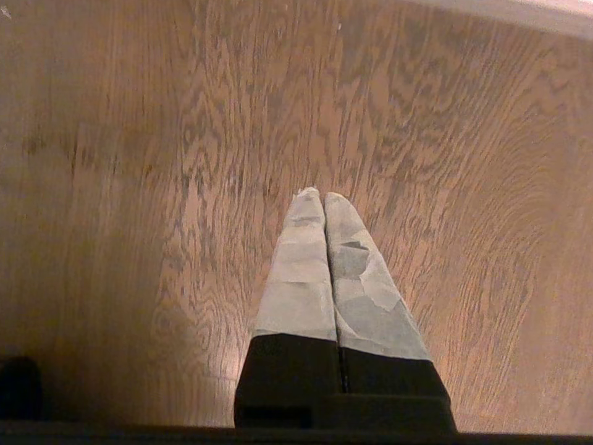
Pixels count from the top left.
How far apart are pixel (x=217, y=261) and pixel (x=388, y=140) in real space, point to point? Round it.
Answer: 28 cm
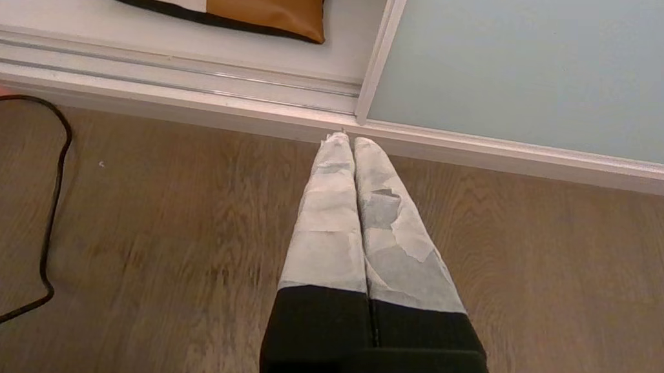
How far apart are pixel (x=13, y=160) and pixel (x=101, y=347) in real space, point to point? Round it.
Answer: 38 cm
